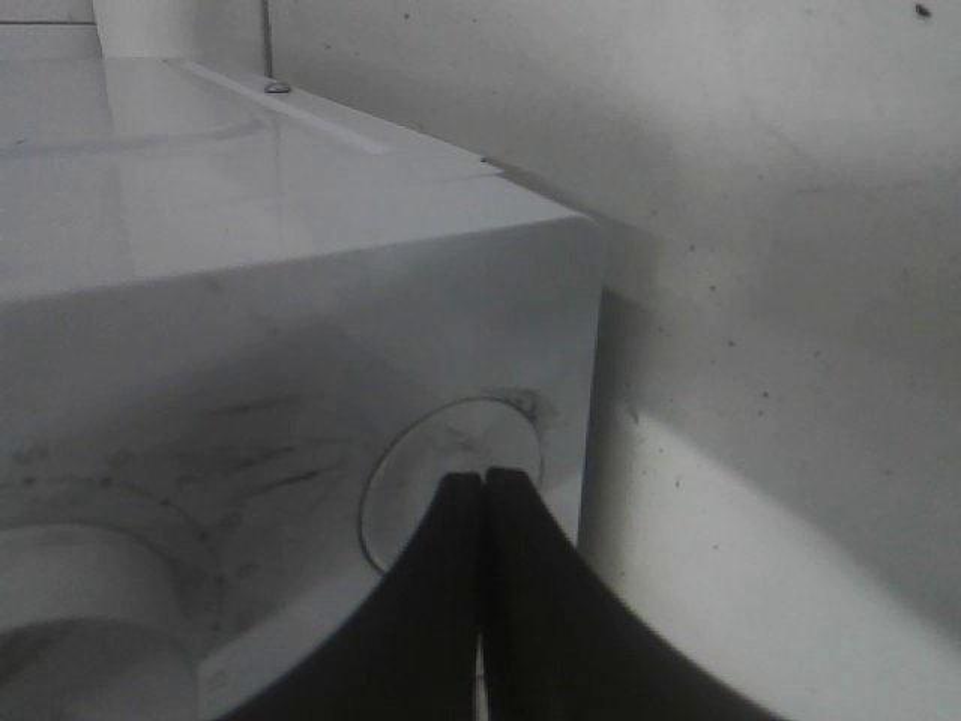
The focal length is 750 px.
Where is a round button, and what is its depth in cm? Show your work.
Pixel: (413, 488)
Opposite edges: (361, 521), (526, 417)
Size in pixels = √((526 - 361)² + (521 - 417)²) = 195 px
Physical size ≈ 3.3 cm
Depth = focal length × physical size / size in pixels = 750 × 3.3 / 195 = 12.7 cm
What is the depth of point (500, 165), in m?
0.181
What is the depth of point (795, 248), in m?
0.115
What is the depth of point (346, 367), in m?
0.107
